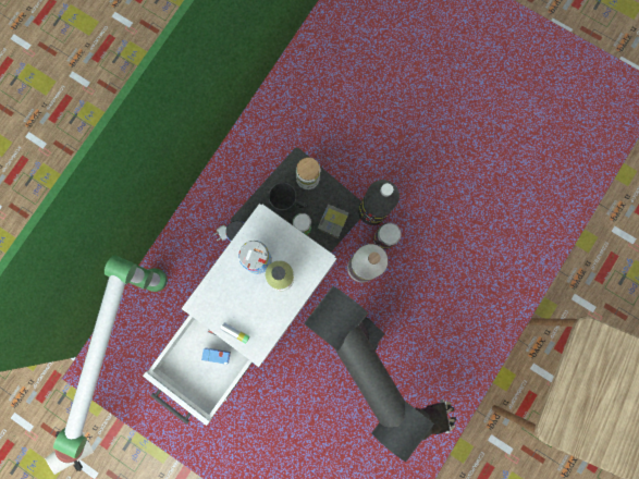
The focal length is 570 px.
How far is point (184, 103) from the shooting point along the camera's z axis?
5.156ft

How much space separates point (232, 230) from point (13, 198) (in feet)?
4.422

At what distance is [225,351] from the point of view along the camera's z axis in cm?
142.5

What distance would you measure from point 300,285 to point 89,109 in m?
1.605

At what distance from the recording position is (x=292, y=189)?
1.712 metres

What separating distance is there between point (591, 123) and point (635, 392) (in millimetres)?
875

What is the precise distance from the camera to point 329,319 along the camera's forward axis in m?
1.314

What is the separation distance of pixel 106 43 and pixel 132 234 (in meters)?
1.176

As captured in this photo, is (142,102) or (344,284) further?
(344,284)

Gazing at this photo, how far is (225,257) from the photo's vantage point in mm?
1378

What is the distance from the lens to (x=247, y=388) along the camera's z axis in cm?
168.2

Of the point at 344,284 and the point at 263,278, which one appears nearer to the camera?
the point at 263,278

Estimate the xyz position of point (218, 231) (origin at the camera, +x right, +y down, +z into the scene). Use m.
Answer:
(-0.311, -0.025, 1.716)

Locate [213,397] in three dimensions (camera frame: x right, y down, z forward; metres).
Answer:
(-0.267, 0.399, 1.413)

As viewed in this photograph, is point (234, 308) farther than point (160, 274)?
No

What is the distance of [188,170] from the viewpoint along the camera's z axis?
6.334 feet

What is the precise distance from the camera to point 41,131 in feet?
7.967
